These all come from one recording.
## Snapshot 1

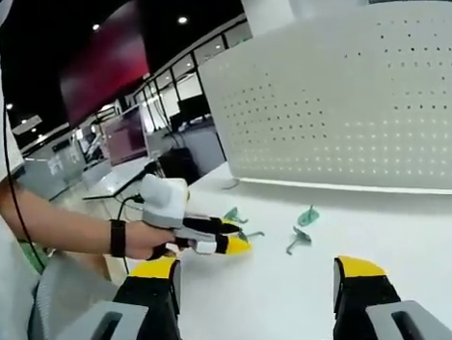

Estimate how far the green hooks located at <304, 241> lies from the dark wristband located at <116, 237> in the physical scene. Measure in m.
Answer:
0.310
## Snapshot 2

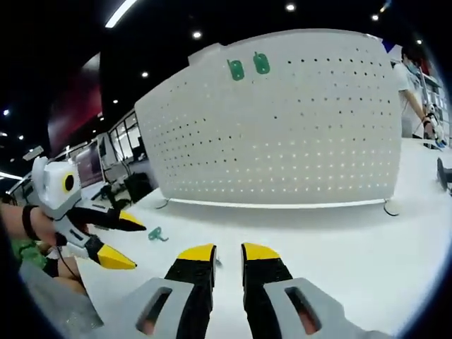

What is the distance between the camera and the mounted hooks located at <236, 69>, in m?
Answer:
0.241
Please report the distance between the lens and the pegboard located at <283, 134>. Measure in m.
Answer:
0.263
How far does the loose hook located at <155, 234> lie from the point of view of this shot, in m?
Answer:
0.319
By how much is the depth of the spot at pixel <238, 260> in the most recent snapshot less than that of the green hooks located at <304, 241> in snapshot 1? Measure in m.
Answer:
0.095
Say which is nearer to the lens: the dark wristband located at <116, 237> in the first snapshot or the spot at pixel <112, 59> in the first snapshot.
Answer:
dark wristband located at <116, 237> in the first snapshot
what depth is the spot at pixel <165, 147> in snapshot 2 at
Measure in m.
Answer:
0.407
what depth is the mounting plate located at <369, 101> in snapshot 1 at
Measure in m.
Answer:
0.282
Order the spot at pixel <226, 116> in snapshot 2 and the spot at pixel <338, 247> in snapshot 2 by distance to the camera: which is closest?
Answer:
spot at pixel <338, 247> in snapshot 2
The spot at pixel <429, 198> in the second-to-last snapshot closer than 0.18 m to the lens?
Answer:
no
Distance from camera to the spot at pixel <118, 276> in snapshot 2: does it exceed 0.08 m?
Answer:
yes
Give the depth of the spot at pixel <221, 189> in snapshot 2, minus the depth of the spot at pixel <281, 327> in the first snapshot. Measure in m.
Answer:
0.193
